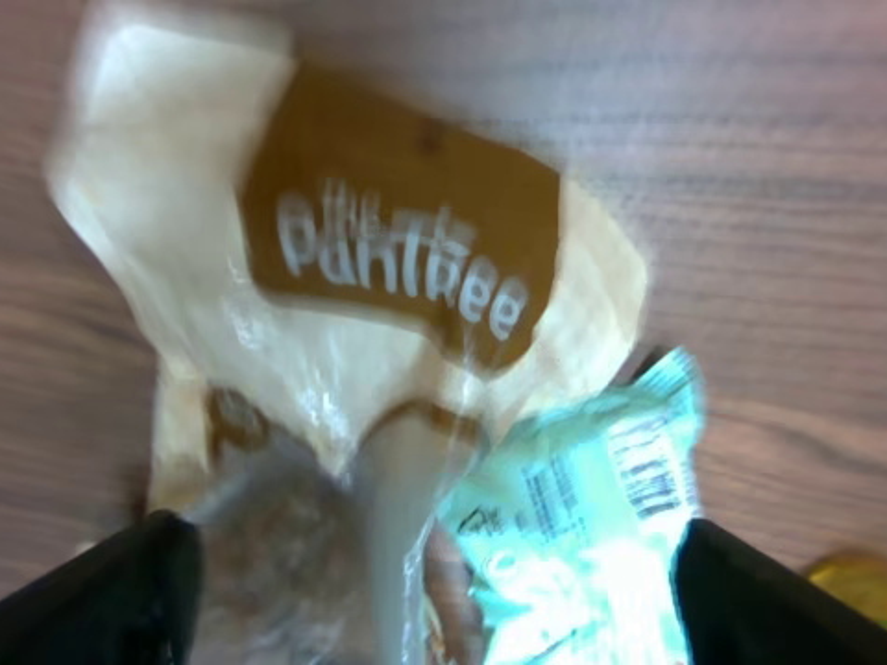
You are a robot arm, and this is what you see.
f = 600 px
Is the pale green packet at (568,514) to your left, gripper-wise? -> nope
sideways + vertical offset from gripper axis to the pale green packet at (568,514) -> 0.036 m to the right, 0.039 m down
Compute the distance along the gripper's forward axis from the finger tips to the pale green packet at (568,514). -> about 0.049 m
